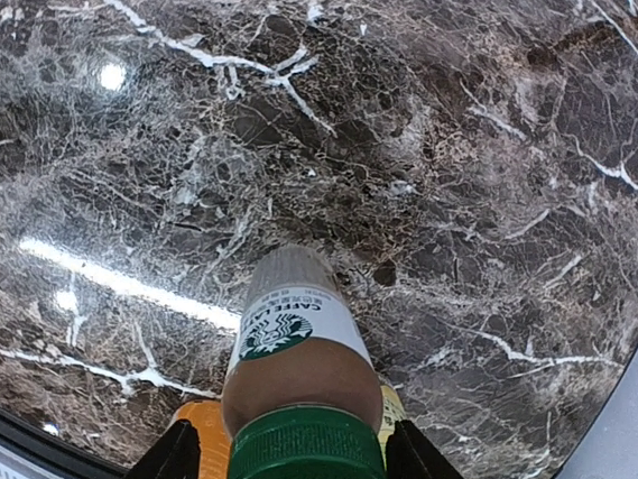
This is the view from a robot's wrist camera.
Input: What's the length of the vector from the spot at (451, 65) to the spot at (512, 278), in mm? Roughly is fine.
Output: Roughly 152 millimetres
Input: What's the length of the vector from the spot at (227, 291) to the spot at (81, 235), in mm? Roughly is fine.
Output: Roughly 106 millimetres
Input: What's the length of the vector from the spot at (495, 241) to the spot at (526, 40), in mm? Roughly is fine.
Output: Roughly 143 millimetres
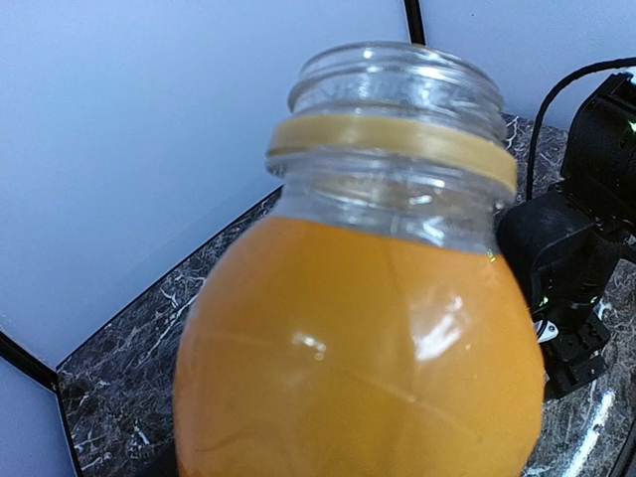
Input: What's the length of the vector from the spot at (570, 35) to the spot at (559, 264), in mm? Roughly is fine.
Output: Roughly 712 millimetres
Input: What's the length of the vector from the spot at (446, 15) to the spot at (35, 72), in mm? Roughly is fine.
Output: Roughly 916 millimetres
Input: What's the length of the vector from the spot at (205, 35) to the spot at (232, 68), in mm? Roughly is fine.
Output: Roughly 81 millimetres
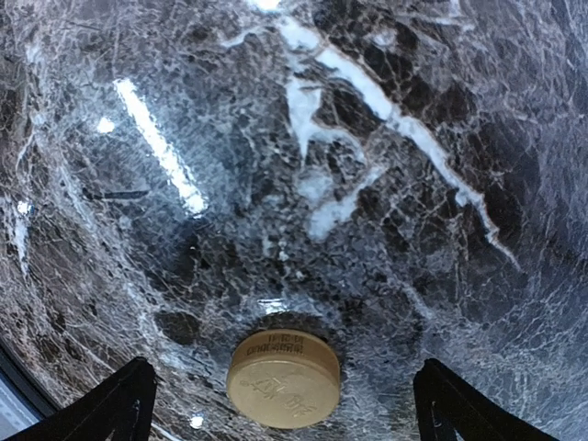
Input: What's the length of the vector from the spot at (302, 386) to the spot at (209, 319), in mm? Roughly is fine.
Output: Roughly 38 millimetres
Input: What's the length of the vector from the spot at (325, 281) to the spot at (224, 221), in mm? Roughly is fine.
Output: Roughly 34 millimetres
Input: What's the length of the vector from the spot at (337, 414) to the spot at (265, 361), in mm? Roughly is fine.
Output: Roughly 50 millimetres
